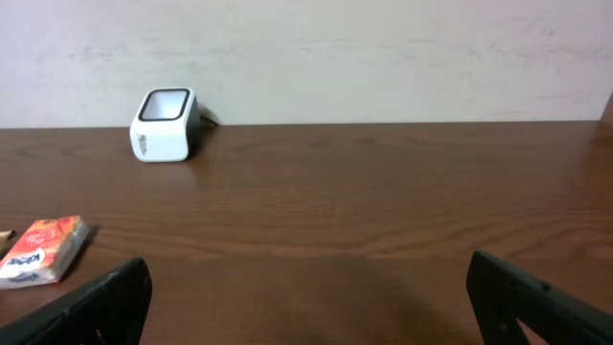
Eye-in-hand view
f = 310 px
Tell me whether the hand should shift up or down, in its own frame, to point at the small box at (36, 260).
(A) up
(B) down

B

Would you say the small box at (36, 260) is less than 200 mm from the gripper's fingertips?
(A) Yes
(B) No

B

